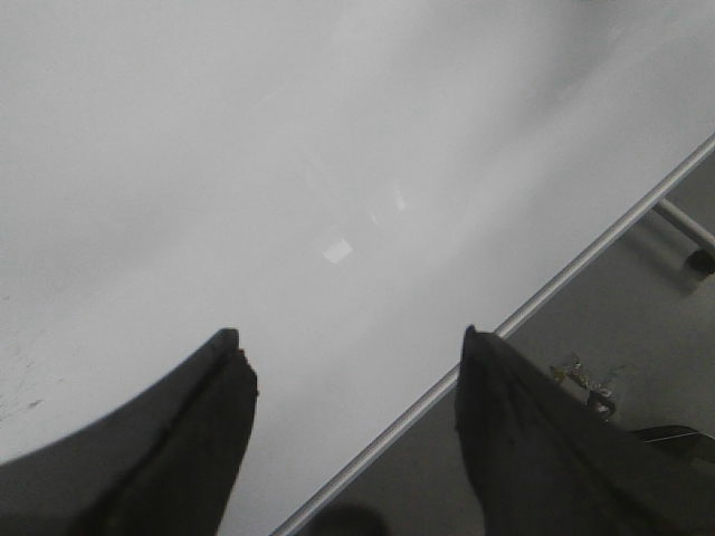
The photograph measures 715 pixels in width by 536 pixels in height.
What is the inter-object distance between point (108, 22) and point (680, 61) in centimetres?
43.1

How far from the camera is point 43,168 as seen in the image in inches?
9.90

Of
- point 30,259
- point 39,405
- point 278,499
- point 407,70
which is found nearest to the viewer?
point 30,259

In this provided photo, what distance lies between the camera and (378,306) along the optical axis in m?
0.388

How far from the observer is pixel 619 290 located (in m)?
1.168

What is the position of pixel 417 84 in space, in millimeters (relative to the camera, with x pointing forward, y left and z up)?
(336, -36, 97)

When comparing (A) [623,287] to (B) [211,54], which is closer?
(B) [211,54]

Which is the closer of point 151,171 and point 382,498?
point 151,171

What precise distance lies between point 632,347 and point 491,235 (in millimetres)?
865

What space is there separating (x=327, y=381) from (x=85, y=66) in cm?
24.9

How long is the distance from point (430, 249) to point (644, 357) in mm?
915

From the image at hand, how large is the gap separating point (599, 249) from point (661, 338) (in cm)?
77.8

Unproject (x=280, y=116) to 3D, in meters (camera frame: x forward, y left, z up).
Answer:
(0.300, 0.042, 0.069)

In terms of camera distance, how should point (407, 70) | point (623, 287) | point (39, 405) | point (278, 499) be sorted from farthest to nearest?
point (623, 287), point (278, 499), point (407, 70), point (39, 405)

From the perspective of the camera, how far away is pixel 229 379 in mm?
103

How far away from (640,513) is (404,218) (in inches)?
12.26

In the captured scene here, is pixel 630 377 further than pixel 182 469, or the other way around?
pixel 630 377

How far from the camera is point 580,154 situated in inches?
17.10

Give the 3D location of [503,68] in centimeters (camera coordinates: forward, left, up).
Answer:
(36.4, -9.6, 11.5)

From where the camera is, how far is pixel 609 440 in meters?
0.077

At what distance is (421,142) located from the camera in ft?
1.162

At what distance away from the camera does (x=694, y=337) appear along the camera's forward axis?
1.114m

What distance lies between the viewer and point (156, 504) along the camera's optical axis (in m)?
0.073
